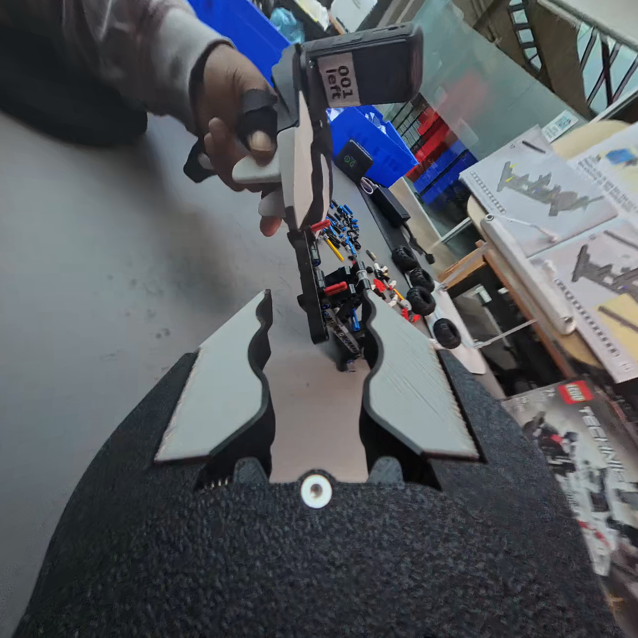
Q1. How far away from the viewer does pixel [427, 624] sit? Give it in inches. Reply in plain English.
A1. Pixel [427, 624] sits about 1.5 inches away.

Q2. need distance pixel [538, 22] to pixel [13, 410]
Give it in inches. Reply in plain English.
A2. Roughly 233.8 inches in a straight line.

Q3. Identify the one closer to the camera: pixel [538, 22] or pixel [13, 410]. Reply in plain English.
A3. Closer: pixel [13, 410]

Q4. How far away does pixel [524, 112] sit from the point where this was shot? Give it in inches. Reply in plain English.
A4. Its depth is about 135.1 inches.

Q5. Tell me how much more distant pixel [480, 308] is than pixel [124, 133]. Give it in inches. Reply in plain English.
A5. Pixel [480, 308] sits 124.7 inches further back.

